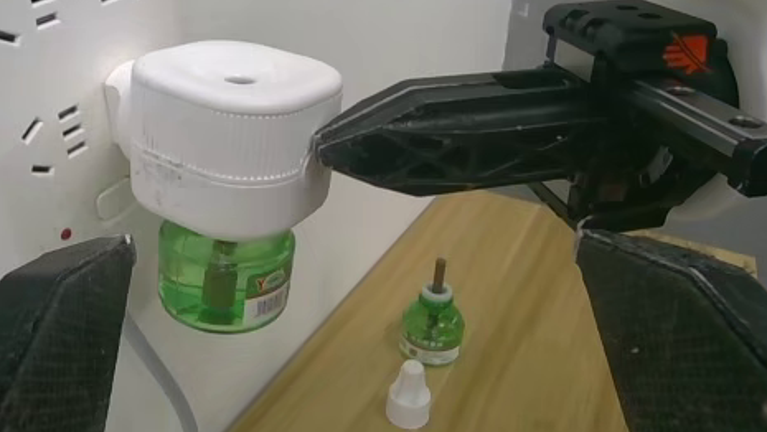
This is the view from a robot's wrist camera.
Operator: Give me the depth of the green liquid bottle at <226, 276>. Measure in millimetres. Tell me briefly.
Robot: Maybe 190 millimeters.
Operator: Before I do anything, I need to know how wide the small white cap at <408, 396> is. Measure in millimetres. Tell me briefly.
Robot: Best guess: 26 millimeters.
Operator: please estimate depth for the small white cap at <408, 396>
Measure in millimetres. Answer in a sentence.
Robot: The camera is 398 millimeters from the small white cap at <408, 396>.
